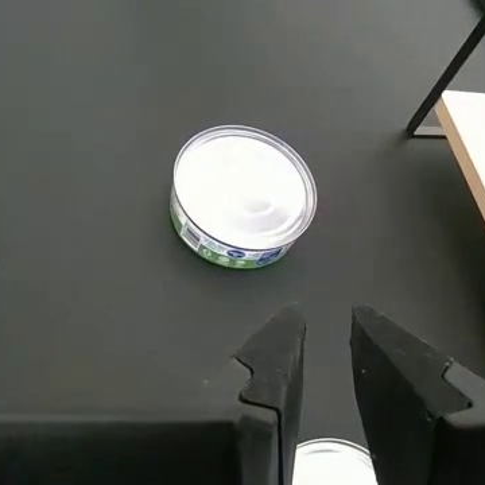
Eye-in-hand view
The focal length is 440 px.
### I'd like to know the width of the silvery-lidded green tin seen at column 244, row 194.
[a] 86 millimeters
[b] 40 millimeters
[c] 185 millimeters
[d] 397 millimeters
[a] 86 millimeters

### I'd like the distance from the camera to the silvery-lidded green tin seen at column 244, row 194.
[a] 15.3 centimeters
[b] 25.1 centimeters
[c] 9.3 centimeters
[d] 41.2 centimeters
[b] 25.1 centimeters

